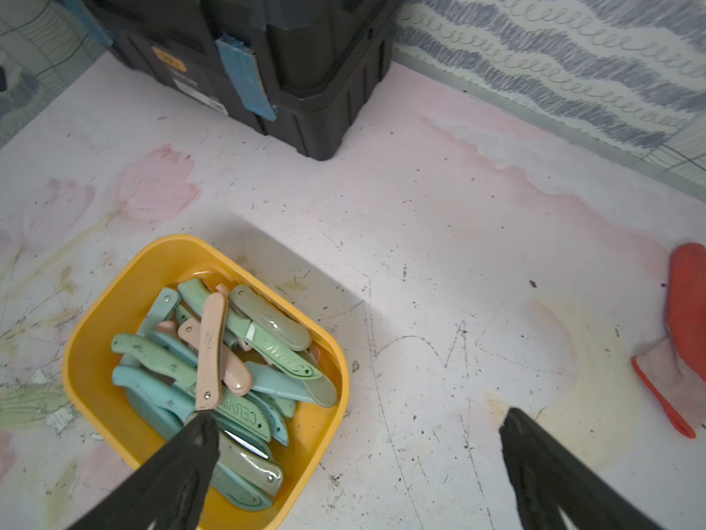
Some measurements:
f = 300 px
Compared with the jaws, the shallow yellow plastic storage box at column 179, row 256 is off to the left.
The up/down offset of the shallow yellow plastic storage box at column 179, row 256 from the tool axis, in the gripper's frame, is 2.1 in down.
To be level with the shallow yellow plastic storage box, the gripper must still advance 9.0 in.
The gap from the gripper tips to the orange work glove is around 14.5 in.
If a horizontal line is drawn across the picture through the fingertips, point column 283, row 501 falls below it.
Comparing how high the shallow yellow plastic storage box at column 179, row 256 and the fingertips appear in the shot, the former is higher.
